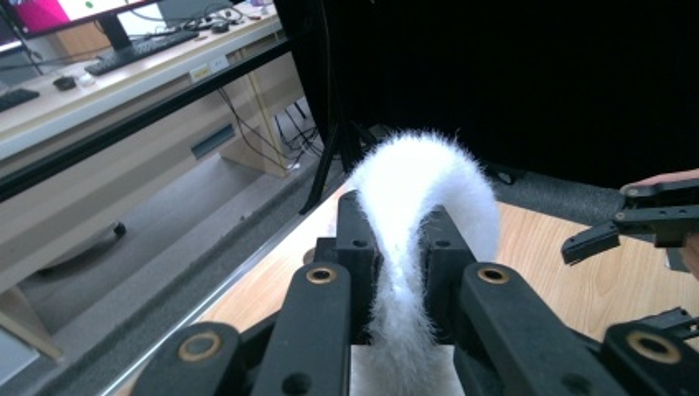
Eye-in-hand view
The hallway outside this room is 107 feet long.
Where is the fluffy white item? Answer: It is between the jaws of the nearest black gripper, above the wooden table.
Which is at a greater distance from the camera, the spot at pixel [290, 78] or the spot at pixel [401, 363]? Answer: The spot at pixel [290, 78].
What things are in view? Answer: In view are black grippers, a fluffy white item, a wooden table, a desk, a monitor, keyboards, cables, a dark backdrop and part of a hand.
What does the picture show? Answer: A black gripper holds a fluffy white item over a wooden table, with a computer desk and a dark curtain-like backdrop behind.
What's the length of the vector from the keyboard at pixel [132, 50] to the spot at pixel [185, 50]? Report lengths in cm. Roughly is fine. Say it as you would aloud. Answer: Twenty-seven centimetres.
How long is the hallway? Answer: The hallway is 107 feet long.
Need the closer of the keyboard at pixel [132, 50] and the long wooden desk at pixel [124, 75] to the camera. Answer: The long wooden desk.
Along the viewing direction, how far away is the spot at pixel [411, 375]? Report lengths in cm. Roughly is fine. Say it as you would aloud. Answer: Eight centimetres.
